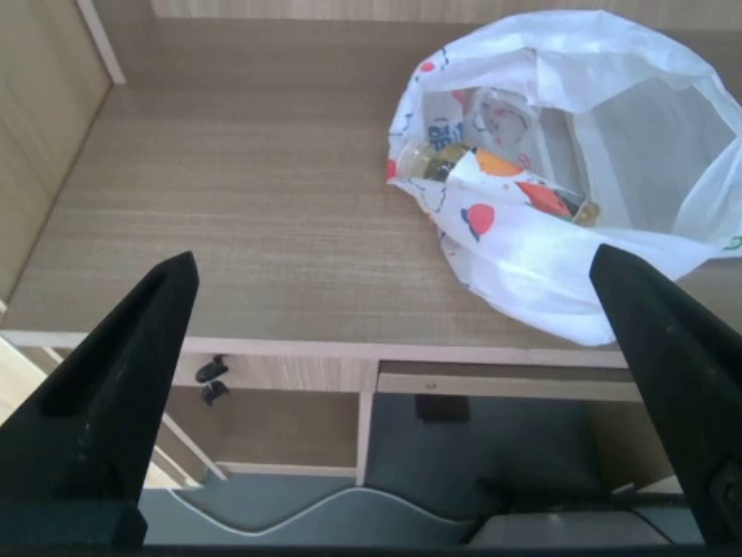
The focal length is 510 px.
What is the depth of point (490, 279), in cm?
39.7
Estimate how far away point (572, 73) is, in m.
0.490
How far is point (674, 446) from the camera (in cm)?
9.7
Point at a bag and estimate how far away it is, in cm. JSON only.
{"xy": [566, 90], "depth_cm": 50.6}
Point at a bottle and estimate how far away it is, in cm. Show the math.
Position in the image: (466, 167)
Edges: (403, 152), (597, 204)
Span in pixels = √((597 - 403)² + (204 - 152)²) = 201 px
Physical span ≈ 17.4 cm
Distance from the camera = focal length × physical span / span in pixels = 510 × 17.4 / 201 = 44.1 cm
